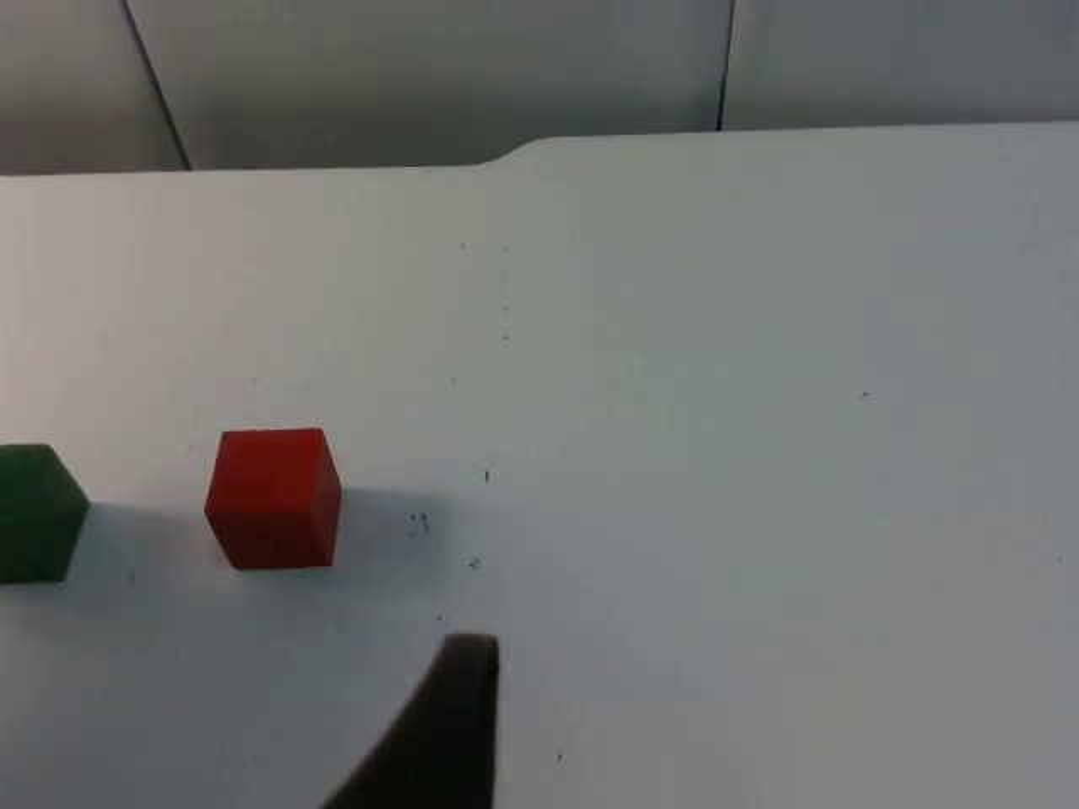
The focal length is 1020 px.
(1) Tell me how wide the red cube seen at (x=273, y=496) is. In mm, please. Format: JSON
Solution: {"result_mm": 66}
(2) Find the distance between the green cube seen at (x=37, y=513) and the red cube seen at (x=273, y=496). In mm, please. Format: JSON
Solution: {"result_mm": 114}
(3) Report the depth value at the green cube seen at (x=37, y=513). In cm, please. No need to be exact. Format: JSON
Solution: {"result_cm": 49}
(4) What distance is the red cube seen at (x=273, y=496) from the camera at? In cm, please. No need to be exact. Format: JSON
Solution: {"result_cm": 48}
